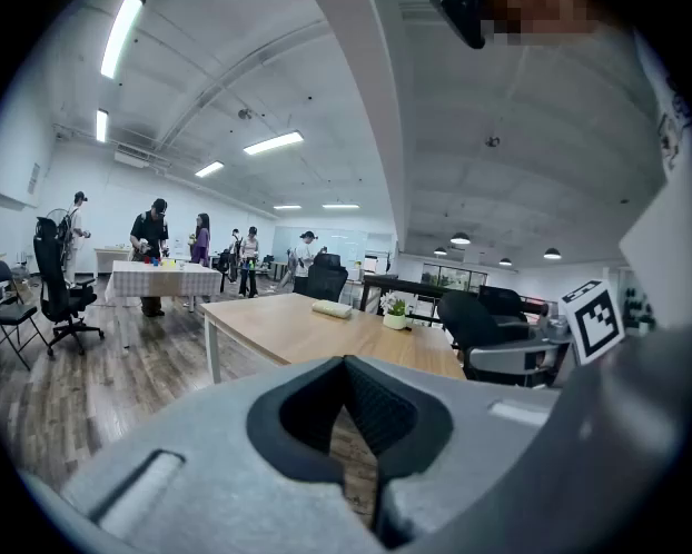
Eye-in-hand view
Please tell me the depth of pixel (382, 162) as seen from the camera. In feet, please. Roughly is fine.
=> ~5 ft
Please tell me the depth of pixel (304, 210) as seen from the camera. In feet, please. Roughly is fine.
=> ~20 ft
Please tell me the depth of pixel (280, 164) as seen from the camera. In feet, please. Roughly is fine.
=> ~13 ft
Please tell me the depth of pixel (401, 194) as seen from the camera. In feet, please. Roughly is fine.
=> ~7 ft
